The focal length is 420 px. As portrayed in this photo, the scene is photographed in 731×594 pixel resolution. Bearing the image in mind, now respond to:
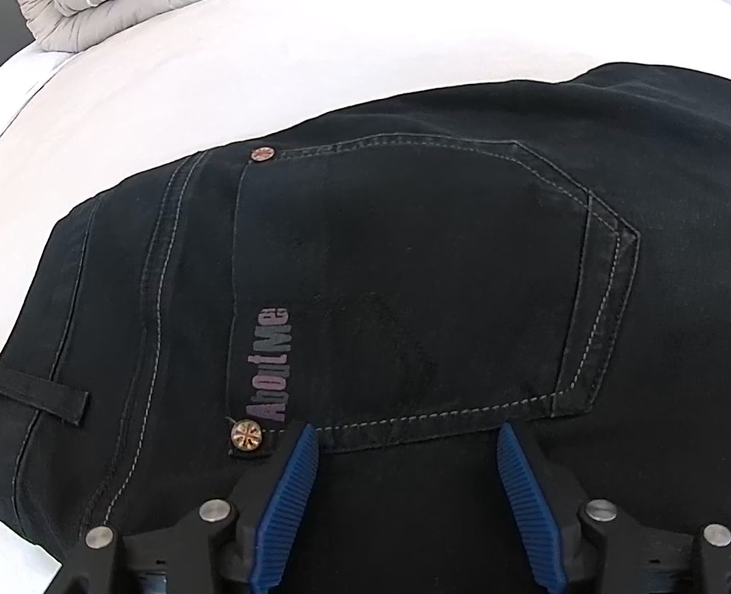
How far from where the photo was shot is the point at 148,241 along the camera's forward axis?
151 millimetres

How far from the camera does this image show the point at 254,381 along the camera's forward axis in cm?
12.1

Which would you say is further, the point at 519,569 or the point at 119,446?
the point at 119,446

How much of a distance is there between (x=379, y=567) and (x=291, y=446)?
0.04m

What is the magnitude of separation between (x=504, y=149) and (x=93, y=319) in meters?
0.17

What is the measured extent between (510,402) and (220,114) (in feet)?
0.93

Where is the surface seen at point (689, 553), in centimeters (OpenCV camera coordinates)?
(6.2, 4.9, 5.2)

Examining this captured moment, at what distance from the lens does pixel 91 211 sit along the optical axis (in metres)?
0.17

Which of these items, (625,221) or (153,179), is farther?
(153,179)

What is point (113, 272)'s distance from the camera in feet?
0.48

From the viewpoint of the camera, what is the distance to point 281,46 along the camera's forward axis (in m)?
0.36

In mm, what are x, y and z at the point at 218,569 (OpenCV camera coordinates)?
(-28, 47, 60)

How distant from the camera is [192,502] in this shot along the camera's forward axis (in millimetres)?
99

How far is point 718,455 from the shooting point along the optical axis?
8.4cm

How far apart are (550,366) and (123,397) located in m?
0.13

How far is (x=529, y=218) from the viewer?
0.13m

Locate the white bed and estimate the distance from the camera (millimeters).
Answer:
(406, 21), 354 millimeters
